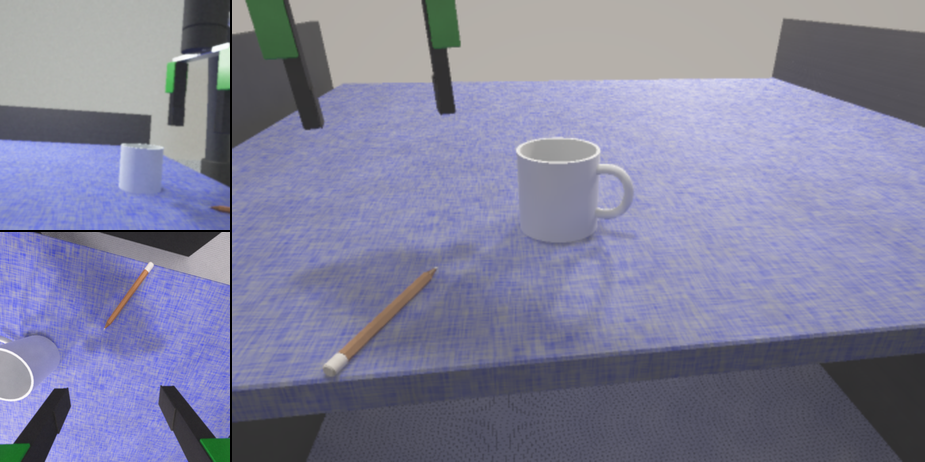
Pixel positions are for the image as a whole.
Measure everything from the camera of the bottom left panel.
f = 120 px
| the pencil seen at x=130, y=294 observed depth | 200 mm. |
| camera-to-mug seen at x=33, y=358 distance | 176 mm. |
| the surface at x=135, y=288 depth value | 198 mm. |
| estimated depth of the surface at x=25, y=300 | 215 mm. |
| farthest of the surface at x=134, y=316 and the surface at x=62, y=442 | The surface at x=62, y=442. |
